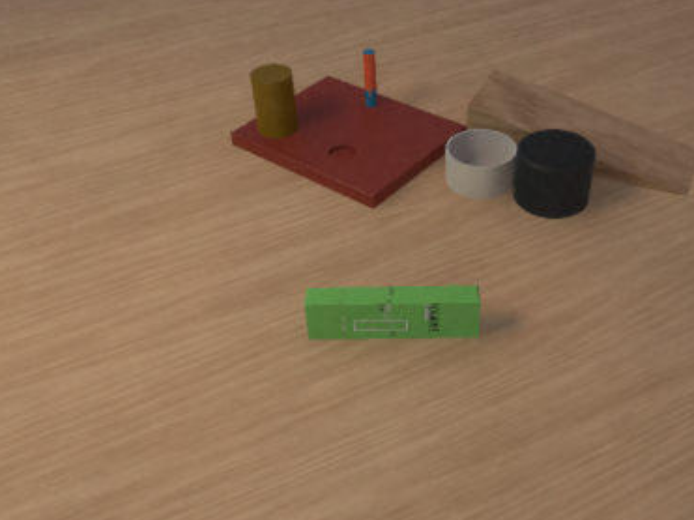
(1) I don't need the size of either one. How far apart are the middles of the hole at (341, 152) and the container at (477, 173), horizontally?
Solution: 0.08 meters
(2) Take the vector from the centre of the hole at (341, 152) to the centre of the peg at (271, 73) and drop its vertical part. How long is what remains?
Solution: 0.05 meters
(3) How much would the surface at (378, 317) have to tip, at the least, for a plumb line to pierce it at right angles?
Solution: 90 deg
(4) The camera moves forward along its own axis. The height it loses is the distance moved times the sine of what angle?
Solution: 40 deg
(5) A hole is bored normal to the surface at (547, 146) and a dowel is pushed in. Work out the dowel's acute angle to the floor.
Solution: 90 deg
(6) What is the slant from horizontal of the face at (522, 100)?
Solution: 13 deg
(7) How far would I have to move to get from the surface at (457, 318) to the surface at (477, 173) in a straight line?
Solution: 0.10 meters
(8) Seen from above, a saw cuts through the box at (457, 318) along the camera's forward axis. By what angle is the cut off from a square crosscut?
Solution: 3 deg
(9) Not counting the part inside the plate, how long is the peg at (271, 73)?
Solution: 0.04 meters
